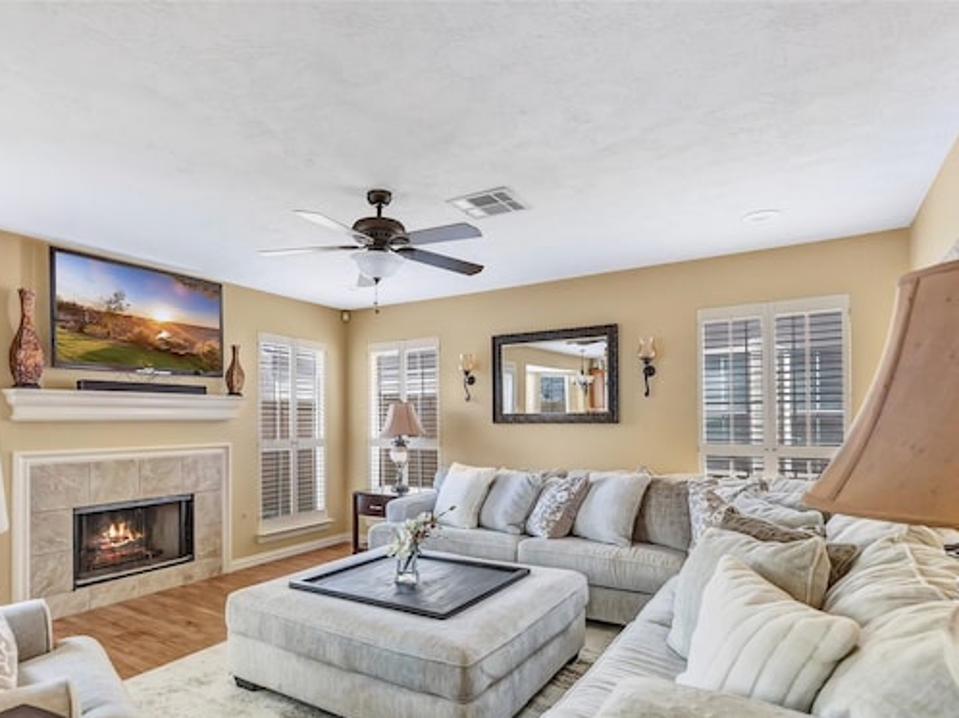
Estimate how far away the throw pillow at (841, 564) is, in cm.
196.3
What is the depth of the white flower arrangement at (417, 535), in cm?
292.6
